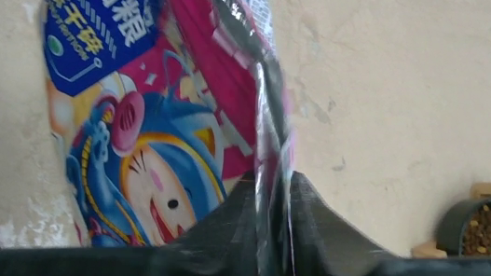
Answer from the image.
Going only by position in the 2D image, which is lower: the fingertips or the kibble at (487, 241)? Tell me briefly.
In the 2D image, the kibble at (487, 241) appears lower than the fingertips.
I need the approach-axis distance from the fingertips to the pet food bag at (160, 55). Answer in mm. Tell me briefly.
That'd be 67 millimetres.
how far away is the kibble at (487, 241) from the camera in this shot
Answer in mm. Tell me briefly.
Maybe 487 millimetres.
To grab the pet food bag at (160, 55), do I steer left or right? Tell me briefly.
The answer is left.
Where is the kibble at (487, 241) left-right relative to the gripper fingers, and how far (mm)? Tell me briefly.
Just about 254 millimetres to the right.
